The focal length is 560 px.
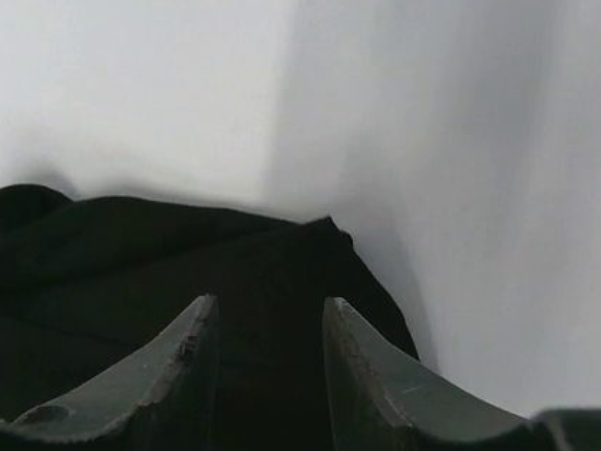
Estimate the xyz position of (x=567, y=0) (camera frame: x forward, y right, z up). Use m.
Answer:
(0.178, 0.082, 0.069)

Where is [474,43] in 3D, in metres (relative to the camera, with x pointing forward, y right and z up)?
(0.188, 0.057, 0.060)

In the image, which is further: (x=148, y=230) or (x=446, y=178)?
(x=148, y=230)

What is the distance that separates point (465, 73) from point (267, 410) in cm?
13.8

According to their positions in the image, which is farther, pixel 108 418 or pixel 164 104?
pixel 164 104

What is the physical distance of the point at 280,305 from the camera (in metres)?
0.202

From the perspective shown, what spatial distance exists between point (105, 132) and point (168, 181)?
0.139ft

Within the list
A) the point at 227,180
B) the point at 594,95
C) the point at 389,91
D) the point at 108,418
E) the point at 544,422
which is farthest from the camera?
the point at 227,180

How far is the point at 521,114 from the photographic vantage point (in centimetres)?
18.1

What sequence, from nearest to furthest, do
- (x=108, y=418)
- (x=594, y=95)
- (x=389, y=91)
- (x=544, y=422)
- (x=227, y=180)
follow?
(x=544, y=422), (x=108, y=418), (x=594, y=95), (x=389, y=91), (x=227, y=180)

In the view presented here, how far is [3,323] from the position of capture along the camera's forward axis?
247 mm

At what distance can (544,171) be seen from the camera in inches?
7.00

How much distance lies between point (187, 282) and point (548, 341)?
0.426ft

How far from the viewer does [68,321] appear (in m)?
0.236

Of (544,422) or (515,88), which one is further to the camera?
(515,88)

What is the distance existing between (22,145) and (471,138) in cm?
21.6

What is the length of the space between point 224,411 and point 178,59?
5.72 inches

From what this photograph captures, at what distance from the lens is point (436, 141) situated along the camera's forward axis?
0.192 m

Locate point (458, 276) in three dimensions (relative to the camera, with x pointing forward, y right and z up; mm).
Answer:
(190, 53, -17)

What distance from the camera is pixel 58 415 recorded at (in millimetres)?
69

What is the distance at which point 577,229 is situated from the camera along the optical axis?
17.4 cm

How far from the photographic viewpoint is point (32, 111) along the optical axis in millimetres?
274
